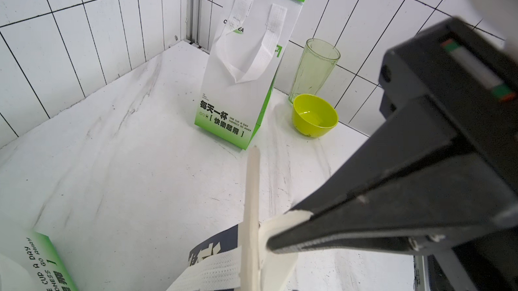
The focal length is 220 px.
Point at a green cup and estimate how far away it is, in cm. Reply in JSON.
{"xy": [318, 59], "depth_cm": 48.0}
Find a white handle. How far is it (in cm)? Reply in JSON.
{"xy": [244, 0], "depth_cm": 34.3}
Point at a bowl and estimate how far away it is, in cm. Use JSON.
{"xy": [314, 111], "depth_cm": 56.1}
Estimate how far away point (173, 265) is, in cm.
30.9
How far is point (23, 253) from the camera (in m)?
0.22
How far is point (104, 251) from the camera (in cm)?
29.8
